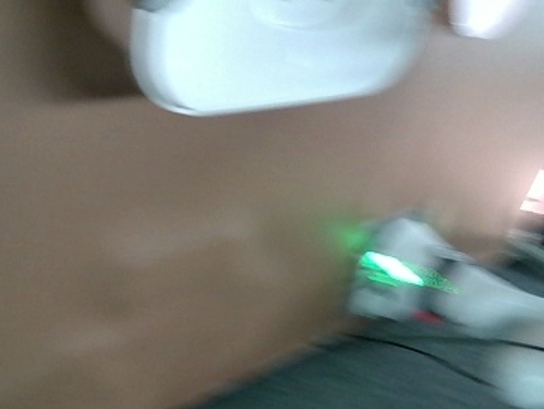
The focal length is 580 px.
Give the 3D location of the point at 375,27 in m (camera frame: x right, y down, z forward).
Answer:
(0.100, -0.173, 0.597)

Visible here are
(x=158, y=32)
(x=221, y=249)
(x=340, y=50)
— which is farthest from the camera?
(x=221, y=249)

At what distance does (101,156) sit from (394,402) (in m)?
0.82

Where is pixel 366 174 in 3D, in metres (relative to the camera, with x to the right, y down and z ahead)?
(0.159, -0.049, 1.021)

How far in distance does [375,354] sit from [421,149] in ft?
1.53

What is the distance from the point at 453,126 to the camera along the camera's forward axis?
1.15 m

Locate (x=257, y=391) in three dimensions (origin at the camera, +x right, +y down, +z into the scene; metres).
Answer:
(-0.029, 0.360, 1.095)

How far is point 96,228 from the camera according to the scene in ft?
2.22

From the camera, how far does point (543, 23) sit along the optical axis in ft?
3.89

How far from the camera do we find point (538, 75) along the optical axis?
128.5cm

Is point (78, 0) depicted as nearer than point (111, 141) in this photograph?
Yes

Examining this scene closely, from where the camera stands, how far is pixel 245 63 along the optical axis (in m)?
0.51

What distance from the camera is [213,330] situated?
37.06 inches

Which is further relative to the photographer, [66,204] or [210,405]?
[210,405]

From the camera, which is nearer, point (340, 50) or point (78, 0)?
point (78, 0)

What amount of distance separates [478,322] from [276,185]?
0.45 metres

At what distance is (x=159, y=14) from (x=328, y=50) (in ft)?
0.64

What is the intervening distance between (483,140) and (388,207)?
11.27 inches

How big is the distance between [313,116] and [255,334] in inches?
16.34

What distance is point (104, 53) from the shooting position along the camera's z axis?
22.90 inches

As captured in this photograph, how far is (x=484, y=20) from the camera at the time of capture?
101.7cm

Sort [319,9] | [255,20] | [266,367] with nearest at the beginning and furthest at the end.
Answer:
1. [255,20]
2. [319,9]
3. [266,367]

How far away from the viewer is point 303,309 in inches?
43.45
